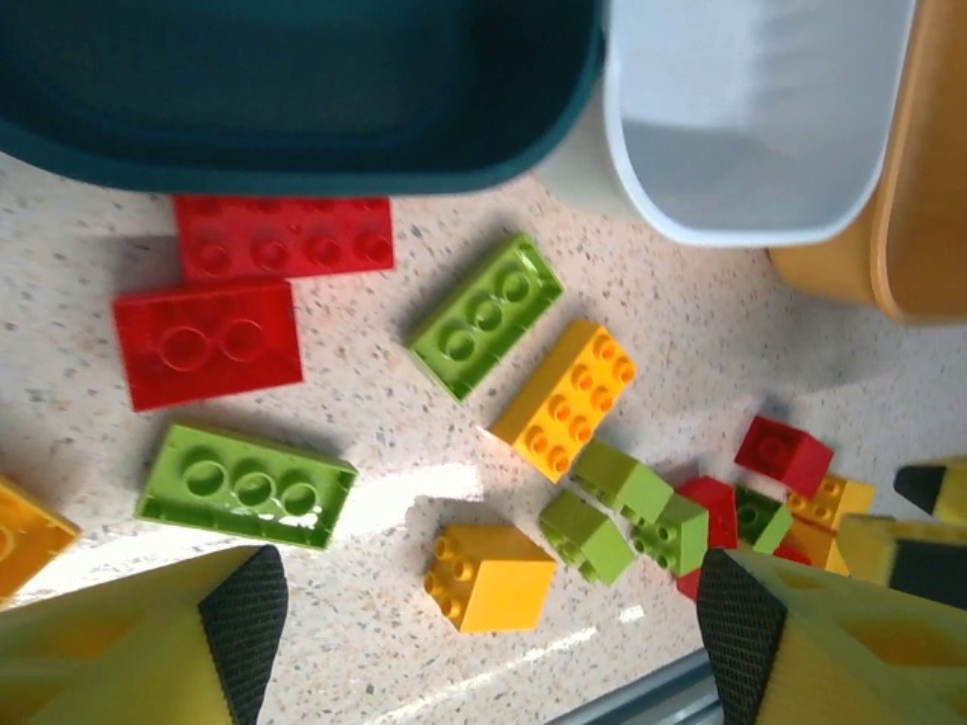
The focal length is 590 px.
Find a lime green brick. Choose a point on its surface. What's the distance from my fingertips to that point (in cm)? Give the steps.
Where the fingertips would meet: pixel (491, 577), depth ≈ 9.3 cm
Lime green brick: pixel (582, 535), depth ≈ 25.6 cm
Ahead = object depth - fingertip depth = 25.6 - 9.3 = 16.3 cm
Right of the fingertips ≈ 4.2 cm
Down from the fingertips ≈ 4.2 cm
Total distance = √(ahead² + right² + down²) = √(16.3² + 4.2² + 4.2²) = 17.3 cm
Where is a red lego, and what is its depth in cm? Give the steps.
Position in the image: (206, 340)
Edge pixels: (199, 285), (218, 394)
Apparent span = √((218 - 199)² + (394 - 285)²) = 111 px
True span ≈ 3.2 cm
Distance = focal length × true span / apparent span = 590 × 3.2 / 111 = 17.0 cm
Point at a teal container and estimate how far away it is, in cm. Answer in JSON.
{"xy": [216, 97], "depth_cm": 17.1}
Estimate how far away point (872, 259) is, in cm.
25.4
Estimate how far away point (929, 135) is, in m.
0.368
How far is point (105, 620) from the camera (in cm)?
6.8
